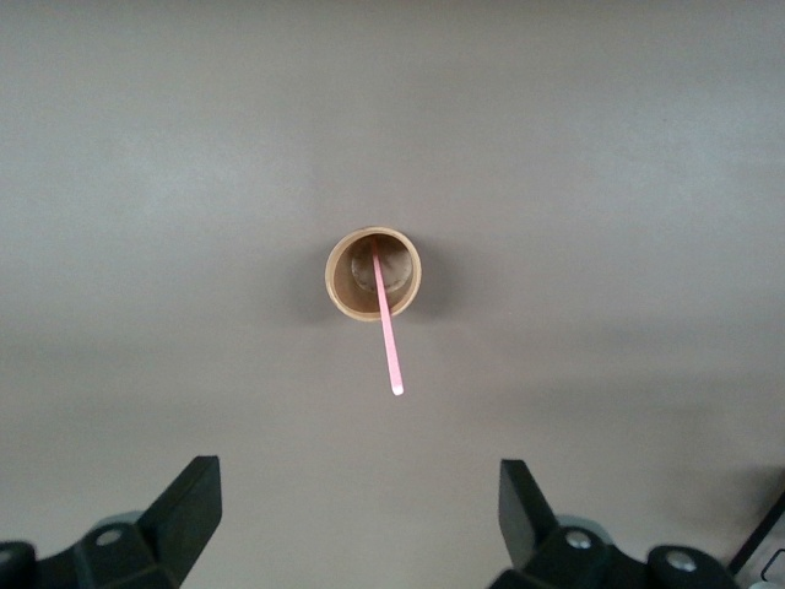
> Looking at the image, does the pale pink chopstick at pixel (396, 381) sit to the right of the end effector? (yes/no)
yes
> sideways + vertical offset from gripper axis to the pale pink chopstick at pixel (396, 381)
It's 1.3 cm to the right and 2.1 cm down.
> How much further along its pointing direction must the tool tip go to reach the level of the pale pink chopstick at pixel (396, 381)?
About 17.6 cm along the axis.
